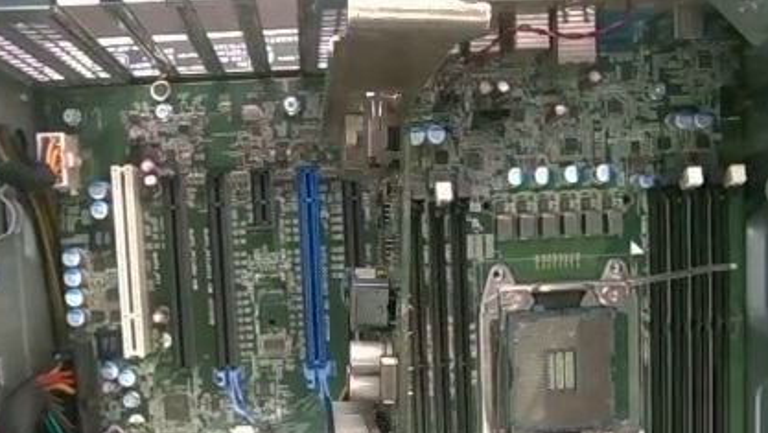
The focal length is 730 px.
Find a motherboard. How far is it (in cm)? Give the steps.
Position in the image: (544, 214)
Endpoints: (73, 334), (743, 317)
Span in the image = √((743 - 73)² + (334 - 317)²) = 670 px
Actual span ≈ 31.6 cm
Depth = focal length × actual span / span in the image = 730 × 31.6 / 670 = 34.4 cm
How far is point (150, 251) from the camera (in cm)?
33.4
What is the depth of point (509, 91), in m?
0.33
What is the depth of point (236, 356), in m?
0.34
